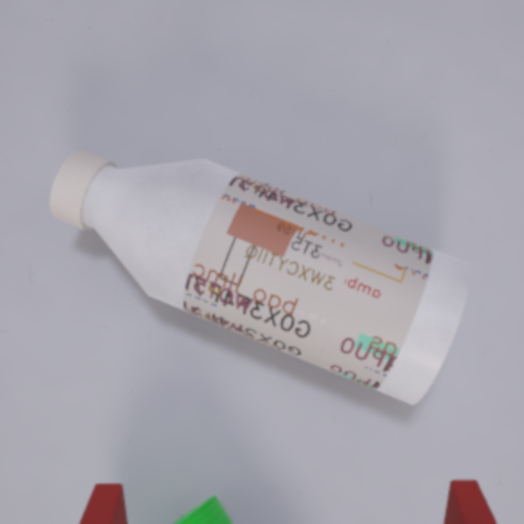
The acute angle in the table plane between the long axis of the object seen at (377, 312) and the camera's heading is 64 degrees.
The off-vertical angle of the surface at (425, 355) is 59 degrees.
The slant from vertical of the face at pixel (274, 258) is 82 degrees.
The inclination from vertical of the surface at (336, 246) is 72 degrees.
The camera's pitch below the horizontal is 75 degrees.
